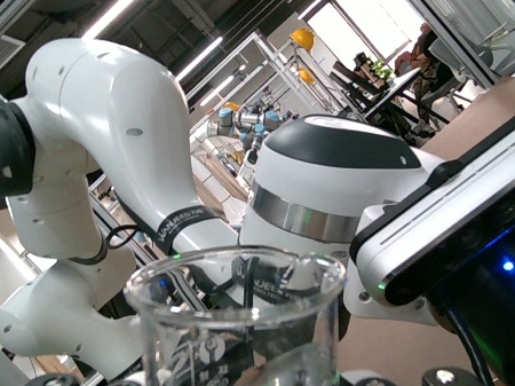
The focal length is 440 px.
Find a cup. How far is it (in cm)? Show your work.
Location: (239, 320)
Endpoints: (144, 352), (334, 352)
Size in pixels = 334 - 144 = 190 px
Actual size ≈ 4.3 cm
Depth = focal length * actual size / size in pixels = 440 * 4.3 / 190 = 10.0 cm
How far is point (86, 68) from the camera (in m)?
0.412
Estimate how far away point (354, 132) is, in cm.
23.4
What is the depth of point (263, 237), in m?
0.252
